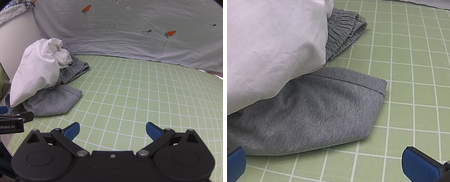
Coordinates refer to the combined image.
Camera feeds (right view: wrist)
sensor-to-crumpled white garment seen at column 241, row 58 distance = 0.25 m
the crumpled white garment seen at column 241, row 58 distance from the flat grey garment seen at column 311, row 112 = 0.11 m
the flat grey garment seen at column 311, row 112 depth estimate = 0.31 m
closest between the point at column 409, row 135 and the point at column 406, row 1 = The point at column 409, row 135
depth reading for the point at column 250, row 64 = 0.25 m
